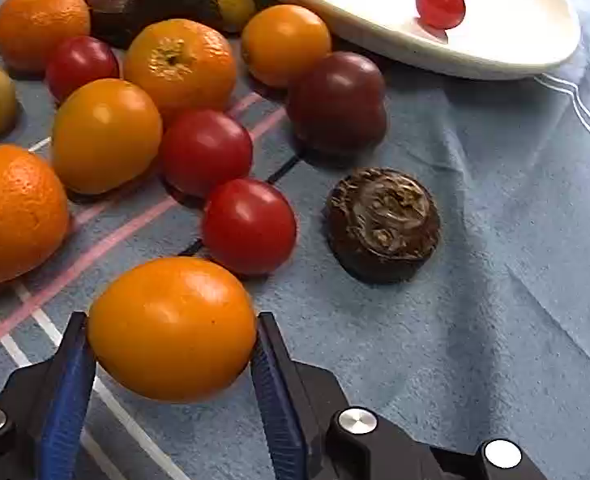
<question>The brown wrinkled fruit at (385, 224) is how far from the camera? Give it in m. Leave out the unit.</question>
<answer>0.17</answer>
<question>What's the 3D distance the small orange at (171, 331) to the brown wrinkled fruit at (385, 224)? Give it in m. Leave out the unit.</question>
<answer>0.09</answer>
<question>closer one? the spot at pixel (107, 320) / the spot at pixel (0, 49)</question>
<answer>spot at pixel (107, 320)</answer>
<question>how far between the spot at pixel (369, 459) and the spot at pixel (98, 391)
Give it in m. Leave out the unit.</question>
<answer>0.09</answer>
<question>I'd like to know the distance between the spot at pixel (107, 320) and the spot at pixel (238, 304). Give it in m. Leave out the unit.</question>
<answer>0.03</answer>
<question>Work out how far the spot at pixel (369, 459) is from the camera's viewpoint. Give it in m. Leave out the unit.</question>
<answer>0.07</answer>
